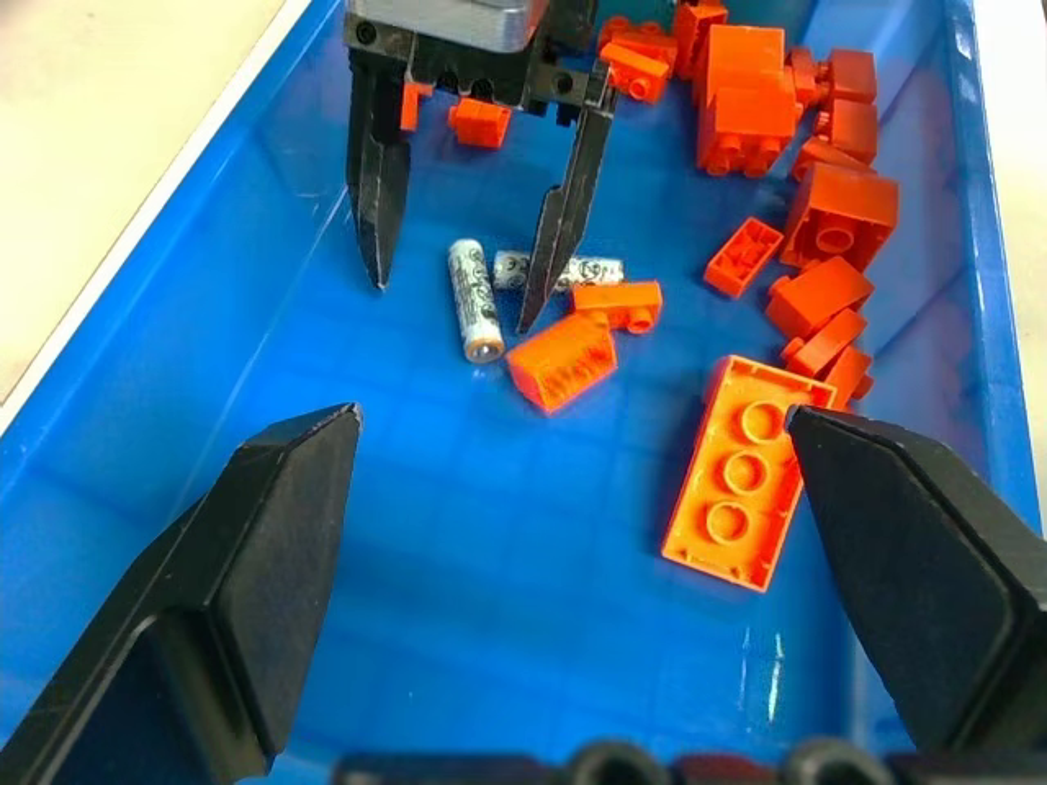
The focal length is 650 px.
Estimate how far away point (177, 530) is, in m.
0.07
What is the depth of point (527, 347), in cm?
20.6
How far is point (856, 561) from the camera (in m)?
0.08
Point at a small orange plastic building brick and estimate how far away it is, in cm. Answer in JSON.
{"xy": [743, 483], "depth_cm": 17.9}
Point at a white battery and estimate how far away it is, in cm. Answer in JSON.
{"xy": [475, 295], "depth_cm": 21.9}
